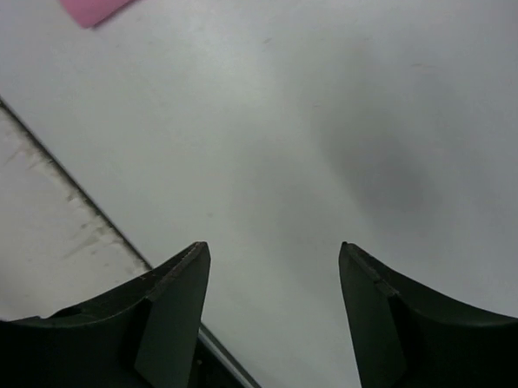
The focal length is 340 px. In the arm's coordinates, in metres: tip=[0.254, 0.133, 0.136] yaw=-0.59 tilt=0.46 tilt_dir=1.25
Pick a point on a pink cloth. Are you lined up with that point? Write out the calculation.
Pink cloth: pixel (89, 10)
Spot straight below the gripper: (296, 163)
Gap right in the image ≈ -0.149 m
Gap up in the image ≈ 0.109 m
Image right, in the arm's axes = (cos(yaw), sin(yaw)) = (cos(-0.59), sin(-0.59)) = (0.831, -0.556)
Image up, in the arm's axes = (-sin(yaw), cos(yaw)) = (0.556, 0.831)
Move = gap right · image right + gap up · image up = -0.149 · (0.831, -0.556) + 0.109 · (0.556, 0.831) = (-0.063, 0.173) m
New position = tip + move = (0.254, 0.133) + (-0.063, 0.173) = (0.191, 0.306) m
Length of the move = √((-0.063)² + 0.173²) = 0.184 m
Lined up (within 0.02 m)? 0.184 ≥ 0.02, so no
